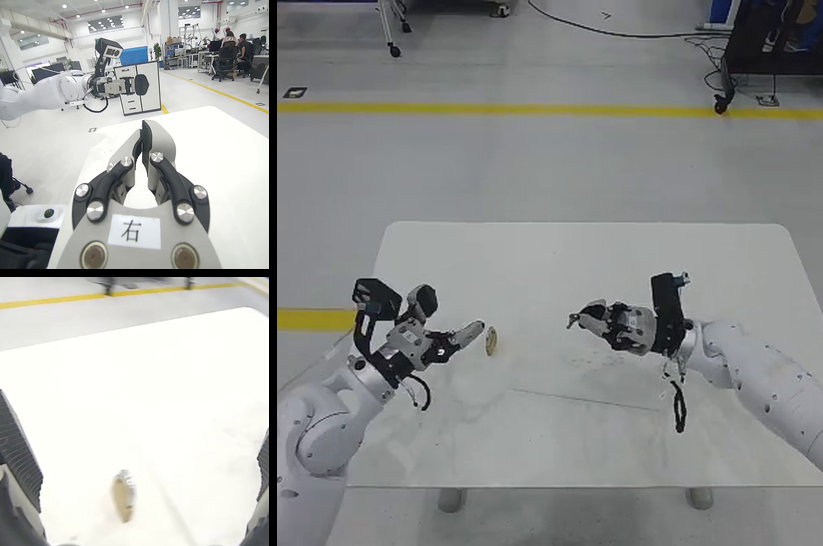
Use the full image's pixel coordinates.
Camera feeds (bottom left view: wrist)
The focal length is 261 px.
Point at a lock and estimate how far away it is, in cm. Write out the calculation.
Location: (124, 495)
Edge pixels: (118, 473), (130, 520)
Size in pixels = √((130 − 118)² + (520 − 473)²) = 49 px
Real size ≈ 5.4 cm
Depth = focal length × real size ÷ size in pixels = 261 × 5.4 ÷ 49 = 28.8 cm
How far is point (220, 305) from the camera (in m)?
2.550
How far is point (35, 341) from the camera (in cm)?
161.5
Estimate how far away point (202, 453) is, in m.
0.380
